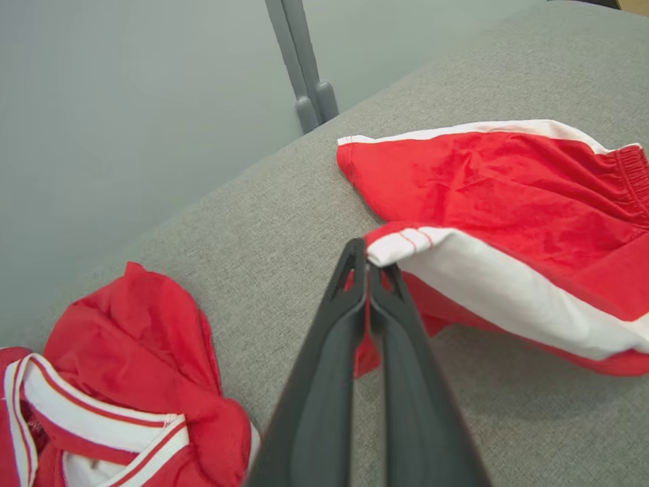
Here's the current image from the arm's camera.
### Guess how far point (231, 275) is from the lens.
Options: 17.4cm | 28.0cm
28.0cm

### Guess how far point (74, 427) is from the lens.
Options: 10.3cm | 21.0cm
21.0cm

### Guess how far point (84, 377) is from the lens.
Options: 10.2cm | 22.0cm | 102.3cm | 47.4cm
22.0cm

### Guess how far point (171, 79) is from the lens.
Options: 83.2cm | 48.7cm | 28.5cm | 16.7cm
48.7cm

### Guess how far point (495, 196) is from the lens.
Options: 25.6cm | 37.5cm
25.6cm

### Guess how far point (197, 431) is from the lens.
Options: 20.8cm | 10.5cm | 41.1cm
20.8cm

